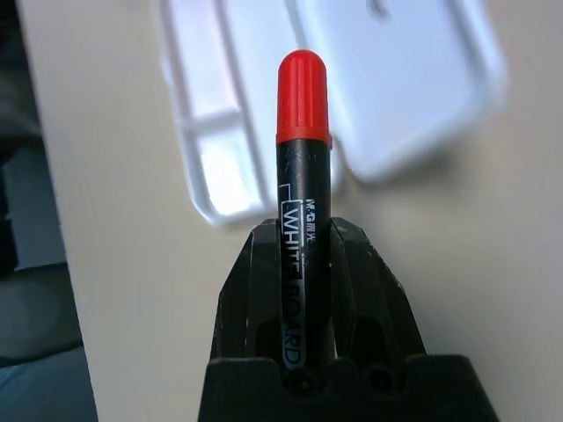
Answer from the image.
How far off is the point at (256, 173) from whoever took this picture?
206 millimetres

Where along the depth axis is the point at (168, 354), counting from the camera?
193 millimetres

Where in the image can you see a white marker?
The camera can't see the white marker from here.

